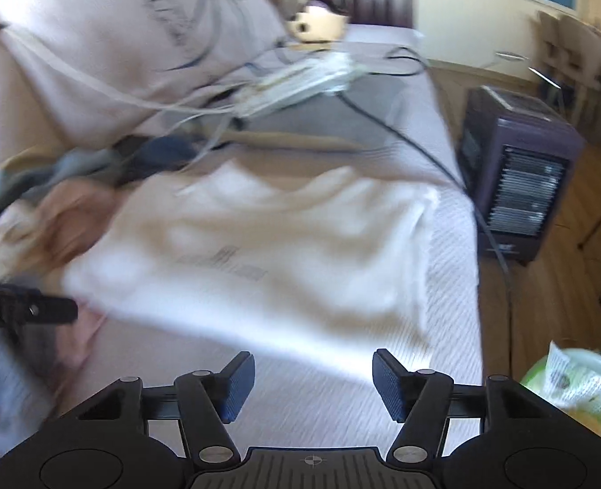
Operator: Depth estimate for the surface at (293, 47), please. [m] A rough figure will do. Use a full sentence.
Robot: From the lens, the surface at (293, 47) is about 1.16 metres away.
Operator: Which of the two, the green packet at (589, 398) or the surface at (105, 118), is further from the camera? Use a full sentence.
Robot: In this photo, of the green packet at (589, 398) and the surface at (105, 118), the more distant one is the surface at (105, 118).
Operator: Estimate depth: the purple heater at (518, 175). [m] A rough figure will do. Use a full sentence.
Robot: The depth at the purple heater at (518, 175) is 0.61 metres.
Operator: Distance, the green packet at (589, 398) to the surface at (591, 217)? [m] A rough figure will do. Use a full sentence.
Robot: The green packet at (589, 398) and the surface at (591, 217) sit about 1.08 metres from each other.
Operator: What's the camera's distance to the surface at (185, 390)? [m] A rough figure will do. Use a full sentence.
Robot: From the lens, the surface at (185, 390) is about 0.08 metres away.
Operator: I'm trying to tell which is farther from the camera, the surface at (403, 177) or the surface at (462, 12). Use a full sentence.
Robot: Of the surface at (403, 177) and the surface at (462, 12), the more distant from the viewpoint is the surface at (462, 12).
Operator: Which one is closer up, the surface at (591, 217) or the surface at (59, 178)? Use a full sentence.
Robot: Between the surface at (59, 178) and the surface at (591, 217), the nearer to the camera turns out to be the surface at (59, 178).
